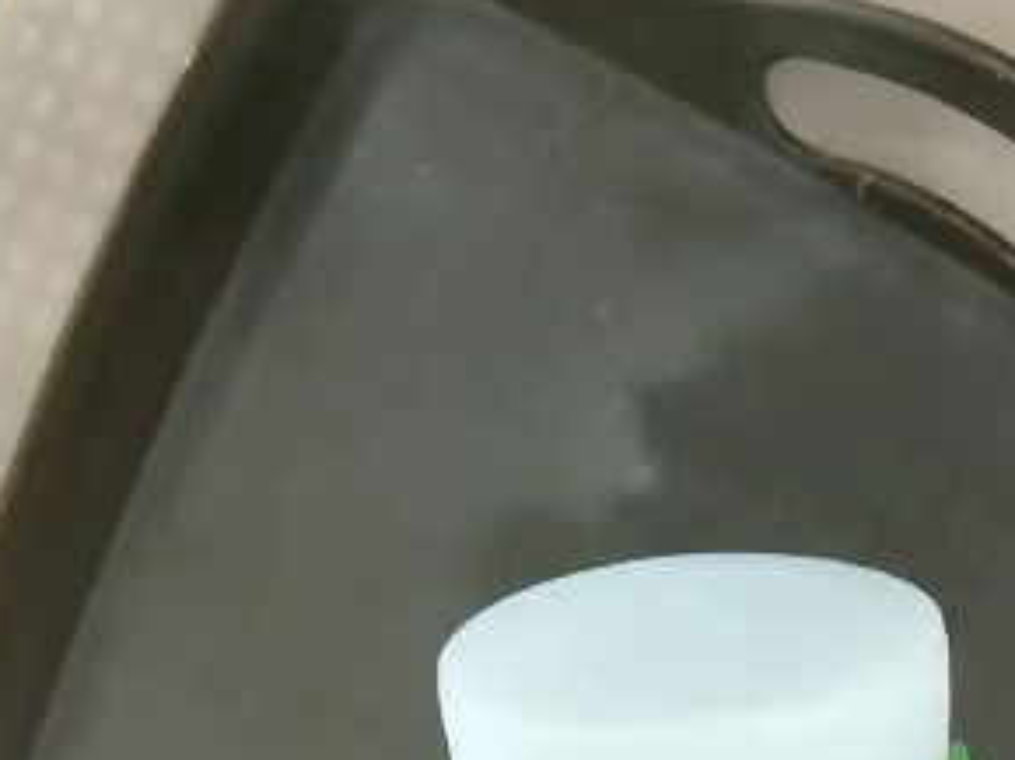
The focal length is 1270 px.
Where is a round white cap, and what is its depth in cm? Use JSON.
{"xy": [670, 716], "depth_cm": 11.6}
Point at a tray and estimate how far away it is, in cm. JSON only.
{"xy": [474, 295], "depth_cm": 24.4}
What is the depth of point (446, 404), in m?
0.249
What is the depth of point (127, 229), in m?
0.225
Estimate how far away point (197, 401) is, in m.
0.255
